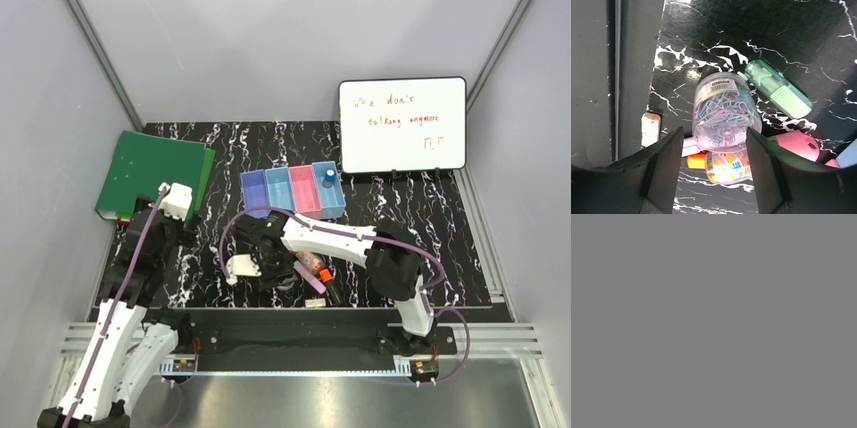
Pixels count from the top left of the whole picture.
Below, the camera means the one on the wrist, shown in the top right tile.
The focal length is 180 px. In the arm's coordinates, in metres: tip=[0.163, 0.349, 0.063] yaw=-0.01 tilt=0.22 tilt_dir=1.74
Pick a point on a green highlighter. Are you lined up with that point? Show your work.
Green highlighter: at (778, 89)
Where the gripper would land: (713, 131)
Error right in the picture ≈ 0.061 m
Error up in the picture ≈ 0.018 m
Picture right, in the arm's axes = (cos(yaw), sin(yaw)) = (cos(-0.01), sin(-0.01)) = (1.000, -0.010)
Picture up, in the arm's axes = (-sin(yaw), cos(yaw)) = (0.010, 1.000)
Move = error right × picture right + error up × picture up = 0.061 × (1.000, -0.010) + 0.018 × (0.010, 1.000) = (0.061, 0.017) m
Goal = tip + move = (0.163, 0.349) + (0.061, 0.017) = (0.224, 0.366) m
Length of the move = √(0.061² + 0.017²) = 0.063 m
Lined up (within 0.02 m)? 0.063 ≥ 0.02, so no
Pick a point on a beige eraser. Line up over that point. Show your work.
Beige eraser: at (650, 129)
Where the gripper would land: (713, 131)
Error right in the picture ≈ -0.082 m
Error up in the picture ≈ -0.045 m
Picture right, in the arm's axes = (cos(yaw), sin(yaw)) = (cos(-0.01), sin(-0.01)) = (1.000, -0.010)
Picture up, in the arm's axes = (-sin(yaw), cos(yaw)) = (0.010, 1.000)
Move = error right × picture right + error up × picture up = -0.082 × (1.000, -0.010) + (-0.045) × (0.010, 1.000) = (-0.082, -0.044) m
Goal = tip + move = (0.163, 0.349) + (-0.082, -0.044) = (0.081, 0.305) m
Length of the move = √((-0.082)² + (-0.044)²) = 0.093 m
Already lined up (within 0.02 m)? 0.093 ≥ 0.02, so no
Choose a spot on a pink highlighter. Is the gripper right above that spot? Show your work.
Pink highlighter: at (796, 144)
Where the gripper would land: (713, 131)
Error right in the picture ≈ 0.091 m
Error up in the picture ≈ -0.045 m
Picture right, in the arm's axes = (cos(yaw), sin(yaw)) = (cos(-0.01), sin(-0.01)) = (1.000, -0.010)
Picture up, in the arm's axes = (-sin(yaw), cos(yaw)) = (0.010, 1.000)
Move = error right × picture right + error up × picture up = 0.091 × (1.000, -0.010) + (-0.045) × (0.010, 1.000) = (0.091, -0.046) m
Goal = tip + move = (0.163, 0.349) + (0.091, -0.046) = (0.254, 0.303) m
Length of the move = √(0.091² + (-0.046)²) = 0.102 m
Lined up (within 0.02 m)? 0.102 ≥ 0.02, so no
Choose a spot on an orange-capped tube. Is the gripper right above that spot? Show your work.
Orange-capped tube: at (725, 165)
Where the gripper would land: (713, 131)
Error right in the picture ≈ 0.012 m
Error up in the picture ≈ -0.077 m
Picture right, in the arm's axes = (cos(yaw), sin(yaw)) = (cos(-0.01), sin(-0.01)) = (1.000, -0.010)
Picture up, in the arm's axes = (-sin(yaw), cos(yaw)) = (0.010, 1.000)
Move = error right × picture right + error up × picture up = 0.012 × (1.000, -0.010) + (-0.077) × (0.010, 1.000) = (0.011, -0.077) m
Goal = tip + move = (0.163, 0.349) + (0.011, -0.077) = (0.174, 0.272) m
Length of the move = √(0.011² + (-0.077)²) = 0.078 m
Lined up (within 0.02 m)? 0.078 ≥ 0.02, so no
